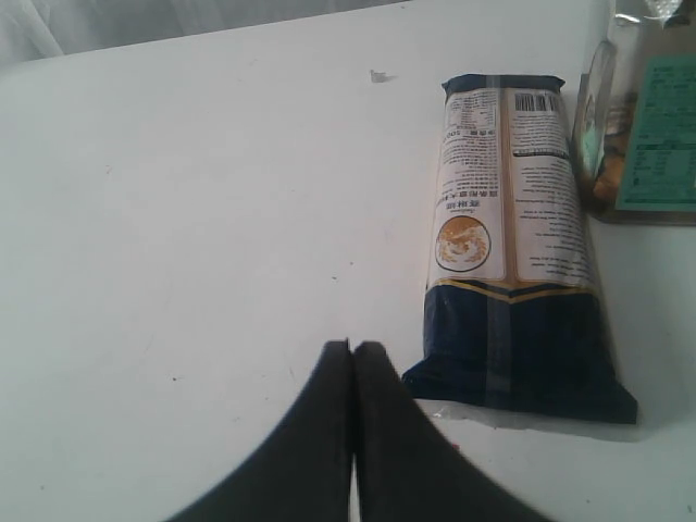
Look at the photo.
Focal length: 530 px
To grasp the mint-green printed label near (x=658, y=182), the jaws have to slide right.
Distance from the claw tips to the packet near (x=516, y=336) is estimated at 14.3 centimeters.
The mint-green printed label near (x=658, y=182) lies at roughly 29.4 centimeters from the camera.
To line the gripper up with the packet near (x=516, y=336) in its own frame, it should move 7.4 centimeters to the right and 5.4 centimeters down.
